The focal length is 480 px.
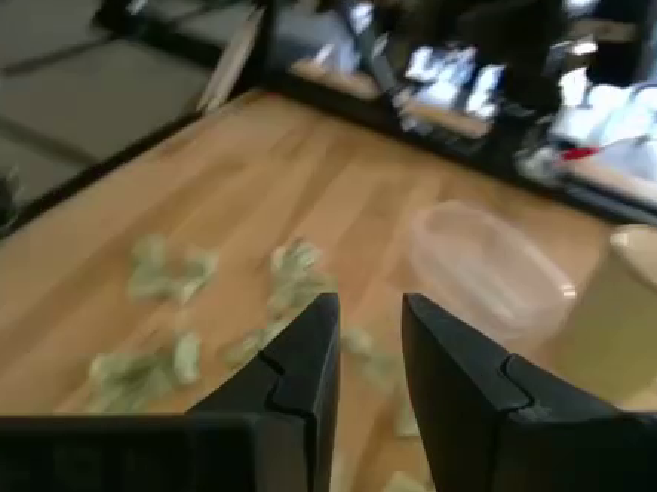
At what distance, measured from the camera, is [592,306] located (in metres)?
0.366

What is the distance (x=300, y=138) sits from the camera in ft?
2.004

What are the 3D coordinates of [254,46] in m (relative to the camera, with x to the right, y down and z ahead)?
(-0.102, -0.275, 0.662)

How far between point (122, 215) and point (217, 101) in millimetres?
259

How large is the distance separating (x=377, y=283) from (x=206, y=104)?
13.86 inches

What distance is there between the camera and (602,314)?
356 millimetres

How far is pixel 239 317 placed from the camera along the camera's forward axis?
1.215 feet

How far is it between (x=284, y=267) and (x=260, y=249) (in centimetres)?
2.9

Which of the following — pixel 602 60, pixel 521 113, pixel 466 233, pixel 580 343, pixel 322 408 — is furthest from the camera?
pixel 521 113

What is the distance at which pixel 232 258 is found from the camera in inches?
16.50

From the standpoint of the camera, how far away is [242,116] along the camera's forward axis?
62.4cm

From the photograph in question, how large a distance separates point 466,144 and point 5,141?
0.542m

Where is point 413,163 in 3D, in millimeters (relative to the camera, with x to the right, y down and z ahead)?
(110, -107, 627)

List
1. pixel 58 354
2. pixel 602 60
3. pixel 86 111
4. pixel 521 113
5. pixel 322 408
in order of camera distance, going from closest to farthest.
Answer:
1. pixel 322 408
2. pixel 602 60
3. pixel 58 354
4. pixel 86 111
5. pixel 521 113

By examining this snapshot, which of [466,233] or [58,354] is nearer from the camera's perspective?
[58,354]

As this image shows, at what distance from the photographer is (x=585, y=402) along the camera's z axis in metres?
0.063

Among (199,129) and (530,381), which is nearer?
(530,381)

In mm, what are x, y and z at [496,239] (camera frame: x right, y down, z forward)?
(166, -7, 476)

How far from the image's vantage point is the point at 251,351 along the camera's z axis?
35.0 centimetres

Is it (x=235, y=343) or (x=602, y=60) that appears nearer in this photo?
(x=602, y=60)

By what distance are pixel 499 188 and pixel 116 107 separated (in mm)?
485

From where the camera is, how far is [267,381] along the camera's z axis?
0.067 m

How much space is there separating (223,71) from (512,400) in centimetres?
64.5
